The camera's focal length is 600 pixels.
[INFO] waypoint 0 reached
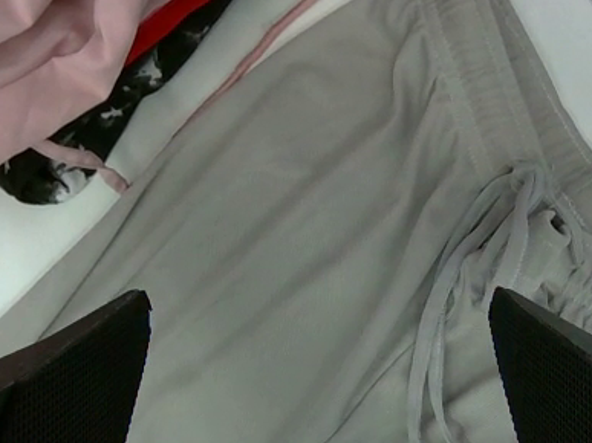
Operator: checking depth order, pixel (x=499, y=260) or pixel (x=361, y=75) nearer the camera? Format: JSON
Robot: {"value": "pixel (x=499, y=260)"}
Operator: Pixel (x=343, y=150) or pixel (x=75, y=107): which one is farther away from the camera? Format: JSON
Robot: {"value": "pixel (x=343, y=150)"}
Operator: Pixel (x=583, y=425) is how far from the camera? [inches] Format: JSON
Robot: {"value_in": 4}
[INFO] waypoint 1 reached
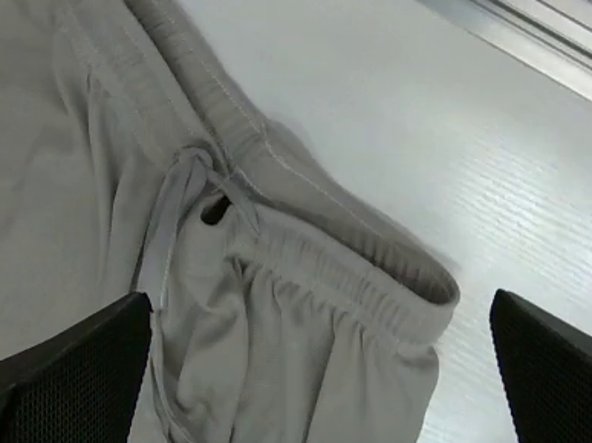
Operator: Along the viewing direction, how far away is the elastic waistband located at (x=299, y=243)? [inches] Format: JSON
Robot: {"value_in": 12}
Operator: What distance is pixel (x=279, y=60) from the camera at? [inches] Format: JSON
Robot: {"value_in": 12}
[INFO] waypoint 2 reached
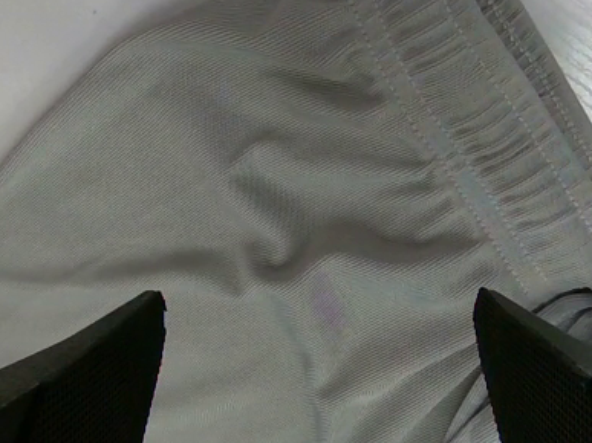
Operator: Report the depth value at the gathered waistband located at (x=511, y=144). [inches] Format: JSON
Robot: {"value_in": 7}
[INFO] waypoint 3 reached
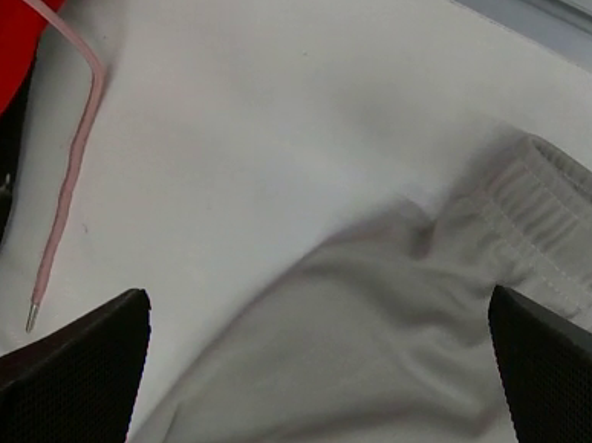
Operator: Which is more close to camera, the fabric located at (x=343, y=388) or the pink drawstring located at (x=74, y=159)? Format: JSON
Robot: {"value": "fabric"}
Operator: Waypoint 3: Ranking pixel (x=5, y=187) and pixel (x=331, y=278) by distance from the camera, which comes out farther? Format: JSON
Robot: {"value": "pixel (x=5, y=187)"}
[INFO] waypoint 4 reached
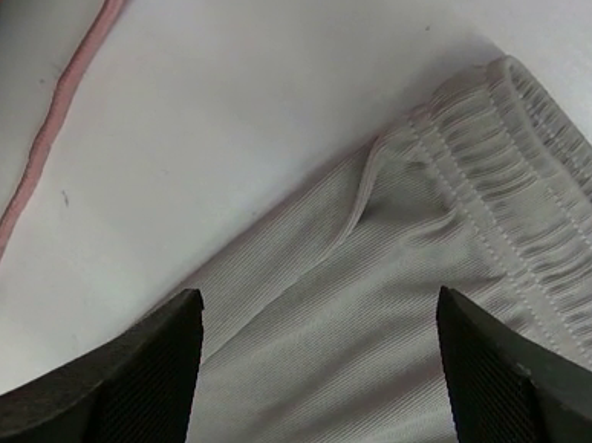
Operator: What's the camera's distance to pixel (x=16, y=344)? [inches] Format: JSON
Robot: {"value_in": 10}
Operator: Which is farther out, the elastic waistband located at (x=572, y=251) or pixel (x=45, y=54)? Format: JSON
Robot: {"value": "pixel (x=45, y=54)"}
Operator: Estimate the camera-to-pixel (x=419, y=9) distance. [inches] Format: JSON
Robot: {"value_in": 7}
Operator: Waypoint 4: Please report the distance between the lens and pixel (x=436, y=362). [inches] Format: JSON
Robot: {"value_in": 8}
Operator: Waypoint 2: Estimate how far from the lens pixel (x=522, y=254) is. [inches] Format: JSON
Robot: {"value_in": 7}
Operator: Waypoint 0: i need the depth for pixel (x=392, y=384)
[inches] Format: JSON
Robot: {"value_in": 12}
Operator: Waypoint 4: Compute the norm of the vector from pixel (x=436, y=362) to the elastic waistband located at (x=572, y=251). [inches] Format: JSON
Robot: {"value_in": 2}
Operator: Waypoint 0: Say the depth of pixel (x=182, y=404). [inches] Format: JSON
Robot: {"value_in": 13}
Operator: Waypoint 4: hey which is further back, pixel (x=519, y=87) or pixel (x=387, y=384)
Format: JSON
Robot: {"value": "pixel (x=387, y=384)"}
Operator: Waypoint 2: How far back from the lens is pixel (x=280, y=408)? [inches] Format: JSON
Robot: {"value_in": 10}
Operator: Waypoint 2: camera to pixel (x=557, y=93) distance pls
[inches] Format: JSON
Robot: {"value_in": 7}
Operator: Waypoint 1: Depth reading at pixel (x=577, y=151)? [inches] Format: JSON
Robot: {"value_in": 11}
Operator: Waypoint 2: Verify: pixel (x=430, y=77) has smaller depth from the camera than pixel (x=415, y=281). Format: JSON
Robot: {"value": true}
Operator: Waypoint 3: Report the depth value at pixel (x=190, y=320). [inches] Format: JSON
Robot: {"value_in": 12}
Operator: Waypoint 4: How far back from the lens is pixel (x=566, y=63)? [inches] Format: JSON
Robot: {"value_in": 7}
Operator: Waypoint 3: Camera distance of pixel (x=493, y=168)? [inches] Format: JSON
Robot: {"value_in": 9}
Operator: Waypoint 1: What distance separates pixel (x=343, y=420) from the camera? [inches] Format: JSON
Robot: {"value_in": 13}
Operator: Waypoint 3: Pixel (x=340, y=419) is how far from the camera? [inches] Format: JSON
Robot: {"value_in": 10}
